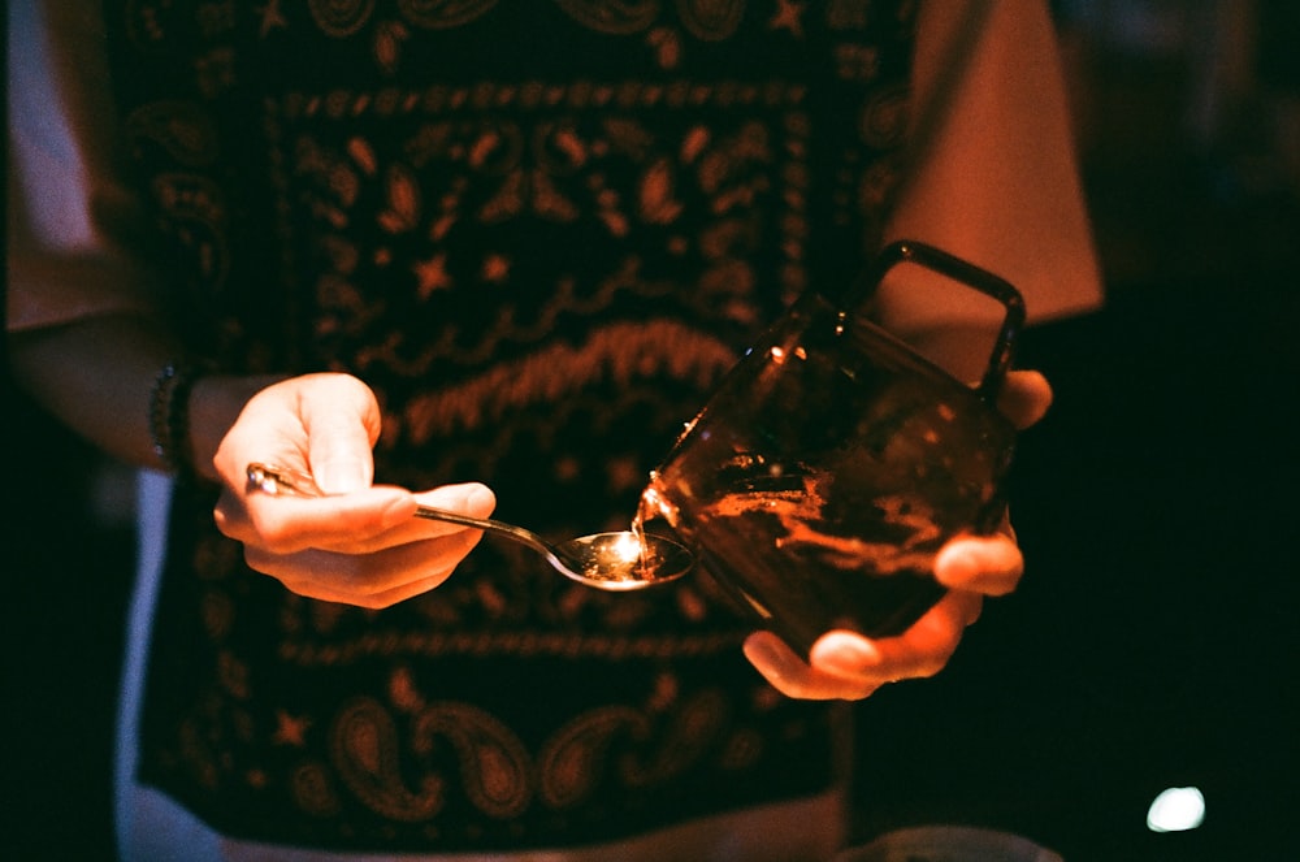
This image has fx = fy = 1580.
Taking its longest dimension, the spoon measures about 174 millimetres.
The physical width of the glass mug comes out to 141 millimetres.
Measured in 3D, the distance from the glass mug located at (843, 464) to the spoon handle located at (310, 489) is 190 millimetres.
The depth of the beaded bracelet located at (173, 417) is 681 millimetres.
